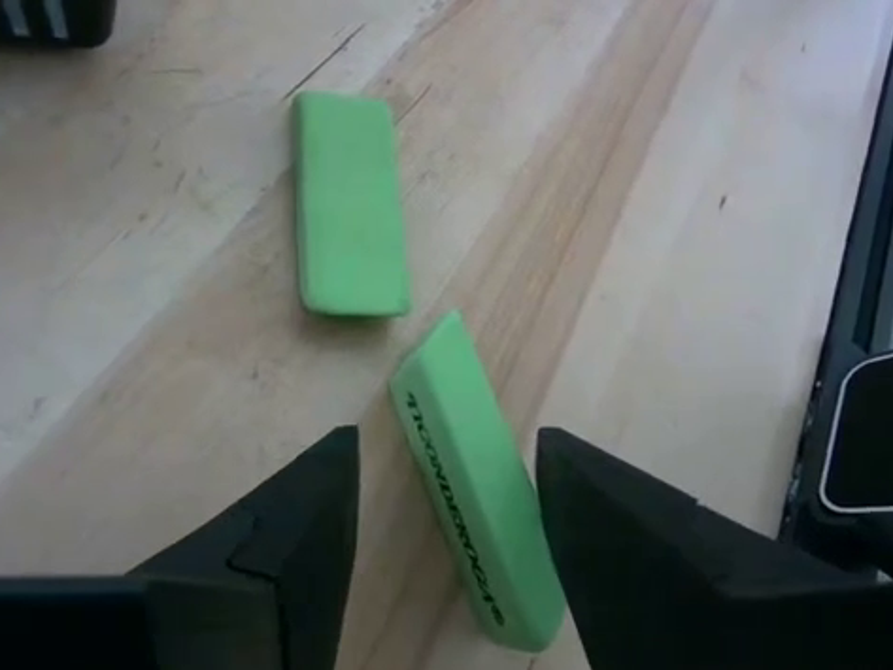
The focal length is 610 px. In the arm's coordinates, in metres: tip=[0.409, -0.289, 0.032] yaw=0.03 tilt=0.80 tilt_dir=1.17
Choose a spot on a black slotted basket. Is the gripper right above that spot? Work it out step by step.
Black slotted basket: pixel (57, 31)
Where the gripper would land: (448, 451)
Offset right in the picture ≈ -0.078 m
Offset up in the picture ≈ 0.081 m
Picture right, in the arm's axes = (cos(yaw), sin(yaw)) = (cos(0.03), sin(0.03)) = (1.000, 0.030)
Picture up, in the arm's axes = (-sin(yaw), cos(yaw)) = (-0.030, 1.000)
Move = offset right × picture right + offset up × picture up = -0.078 × (1.000, 0.030) + 0.081 × (-0.030, 1.000) = (-0.080, 0.079) m
Target = tip + move = (0.409, -0.289) + (-0.080, 0.079) = (0.329, -0.210) m
Length of the move = √((-0.080)² + 0.079²) = 0.112 m
Lined up (within 0.02 m)? 0.112 ≥ 0.02, so no
